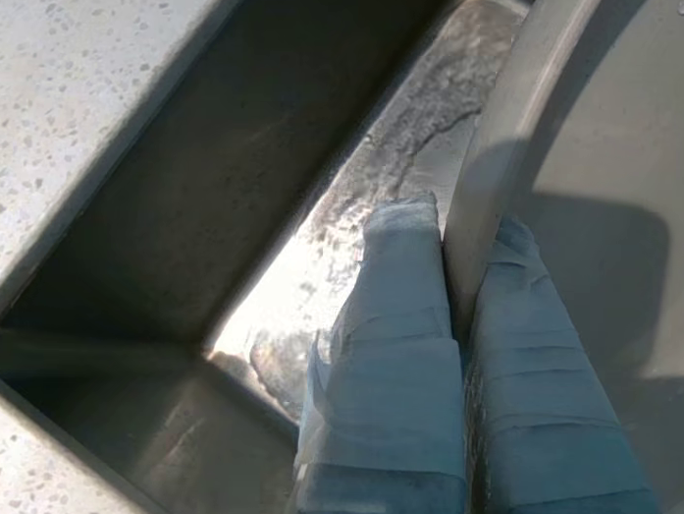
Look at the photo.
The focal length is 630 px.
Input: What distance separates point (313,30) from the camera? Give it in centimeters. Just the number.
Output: 36.4
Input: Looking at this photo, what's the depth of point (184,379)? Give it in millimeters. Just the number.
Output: 441
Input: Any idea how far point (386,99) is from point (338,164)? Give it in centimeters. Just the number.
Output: 6.5
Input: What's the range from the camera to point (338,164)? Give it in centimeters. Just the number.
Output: 48.8
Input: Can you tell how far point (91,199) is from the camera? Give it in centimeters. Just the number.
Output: 28.7
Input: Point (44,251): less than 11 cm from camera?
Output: No.
